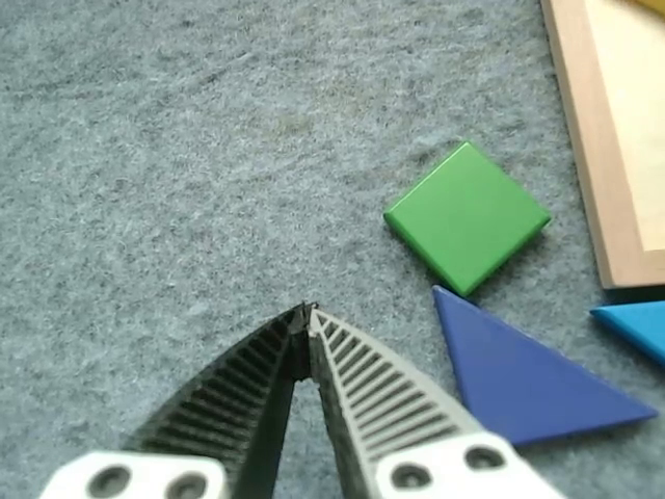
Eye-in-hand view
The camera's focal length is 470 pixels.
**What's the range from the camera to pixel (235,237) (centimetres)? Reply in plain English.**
Looking through the camera, pixel (235,237) is about 16.0 centimetres away.

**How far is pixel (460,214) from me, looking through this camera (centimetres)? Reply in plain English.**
Along the camera's viewing axis, pixel (460,214) is 13.9 centimetres out.

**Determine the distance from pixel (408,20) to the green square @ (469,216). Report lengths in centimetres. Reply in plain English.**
The distance from pixel (408,20) to the green square @ (469,216) is 7.7 centimetres.

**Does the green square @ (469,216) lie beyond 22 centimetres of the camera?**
No.

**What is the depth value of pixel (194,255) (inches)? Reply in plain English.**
The z-distance from the camera to pixel (194,255) is 6.3 inches.

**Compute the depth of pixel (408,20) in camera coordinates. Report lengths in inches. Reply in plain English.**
From where the picture was taken, pixel (408,20) is about 6.5 inches away.

